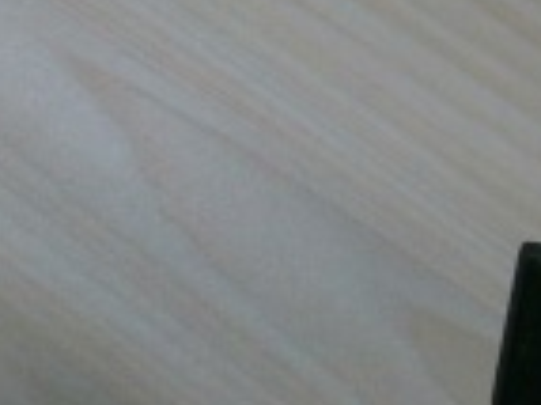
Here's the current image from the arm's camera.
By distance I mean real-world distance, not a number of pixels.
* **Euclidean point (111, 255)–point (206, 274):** 0.8 inches
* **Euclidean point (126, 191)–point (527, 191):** 3.5 inches
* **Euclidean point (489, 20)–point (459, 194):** 1.7 inches
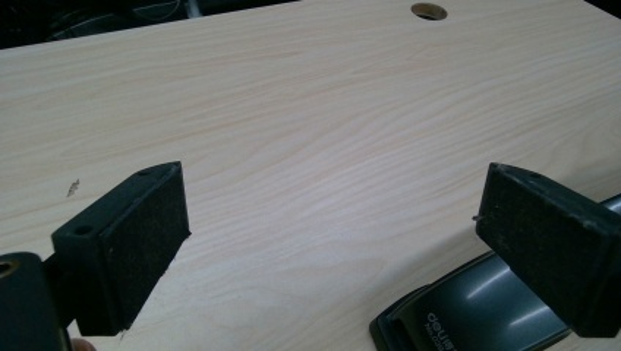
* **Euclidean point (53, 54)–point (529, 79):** 20.5 inches
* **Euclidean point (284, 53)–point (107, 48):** 7.7 inches
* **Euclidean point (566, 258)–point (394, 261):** 6.1 inches
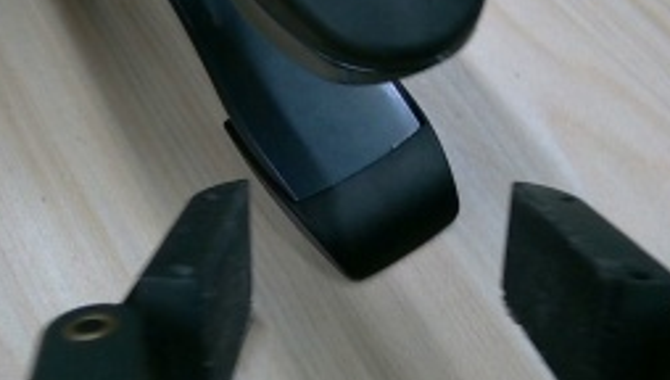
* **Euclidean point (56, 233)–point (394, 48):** 5.3 inches
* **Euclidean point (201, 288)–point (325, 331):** 3.8 inches
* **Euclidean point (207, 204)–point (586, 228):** 2.2 inches
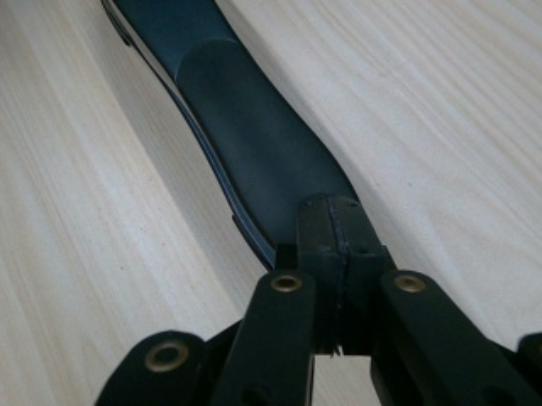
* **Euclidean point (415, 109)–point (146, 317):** 6.9 inches
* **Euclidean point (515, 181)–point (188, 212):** 6.6 inches
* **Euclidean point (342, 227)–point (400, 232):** 4.0 inches
